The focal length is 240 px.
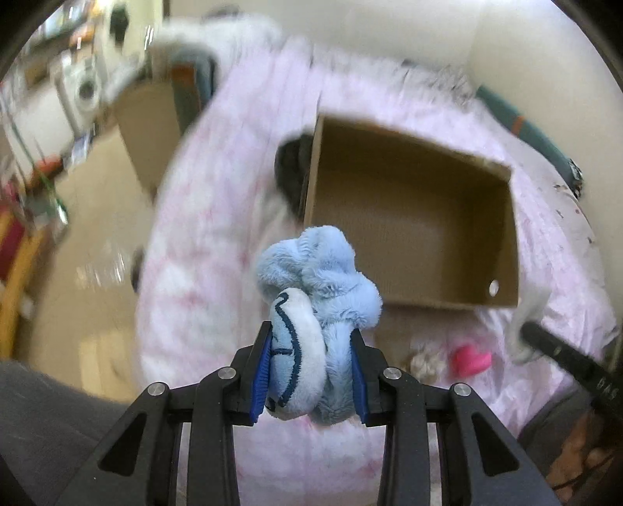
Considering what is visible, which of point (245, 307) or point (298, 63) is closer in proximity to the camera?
point (245, 307)

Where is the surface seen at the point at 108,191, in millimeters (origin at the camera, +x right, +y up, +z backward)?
(-1142, 416, -963)

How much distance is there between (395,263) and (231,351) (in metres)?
0.228

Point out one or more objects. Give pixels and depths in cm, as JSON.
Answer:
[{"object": "light-blue plush toy", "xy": [323, 280], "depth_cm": 11.3}, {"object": "open cardboard box", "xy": [409, 218], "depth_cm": 31.9}]

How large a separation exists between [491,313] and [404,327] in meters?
0.157

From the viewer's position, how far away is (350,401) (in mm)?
91

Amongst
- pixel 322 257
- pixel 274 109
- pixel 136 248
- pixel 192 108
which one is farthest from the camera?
pixel 136 248

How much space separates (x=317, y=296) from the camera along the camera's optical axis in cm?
11.4

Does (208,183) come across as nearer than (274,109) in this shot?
Yes

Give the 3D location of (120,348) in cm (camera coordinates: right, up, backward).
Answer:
(-51.7, -23.0, -47.8)

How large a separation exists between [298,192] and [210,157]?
0.174 metres

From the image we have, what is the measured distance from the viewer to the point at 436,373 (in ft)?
0.711

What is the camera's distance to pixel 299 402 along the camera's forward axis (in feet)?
0.283

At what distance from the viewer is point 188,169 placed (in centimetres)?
35.5

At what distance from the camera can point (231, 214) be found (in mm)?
313

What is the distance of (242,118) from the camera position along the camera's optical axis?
1.336ft

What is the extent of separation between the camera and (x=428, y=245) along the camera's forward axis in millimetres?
315
